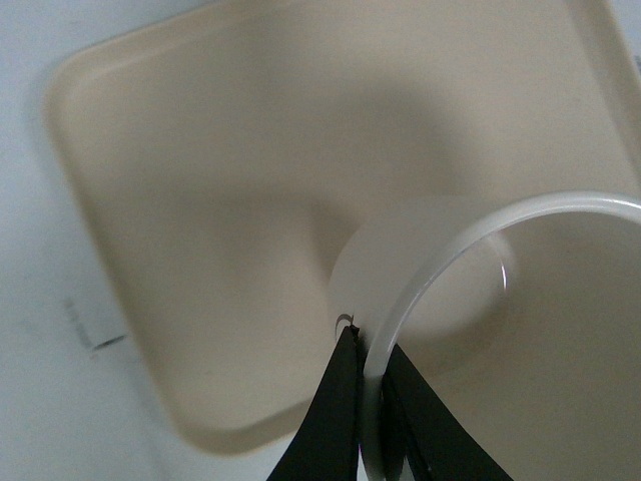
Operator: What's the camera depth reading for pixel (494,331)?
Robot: 17.3 cm
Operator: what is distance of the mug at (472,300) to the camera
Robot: 17.5 cm
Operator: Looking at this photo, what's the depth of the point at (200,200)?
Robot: 20.6 cm
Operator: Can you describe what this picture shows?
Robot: A black gripper holds a white cup by its rim above a cream-coloured tray on a pale surface.
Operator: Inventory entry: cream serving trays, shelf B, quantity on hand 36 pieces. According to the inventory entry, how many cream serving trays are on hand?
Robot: There are 36 pieces on hand.
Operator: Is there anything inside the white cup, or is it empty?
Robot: It looks empty
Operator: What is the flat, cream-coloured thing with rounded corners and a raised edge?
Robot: A tray
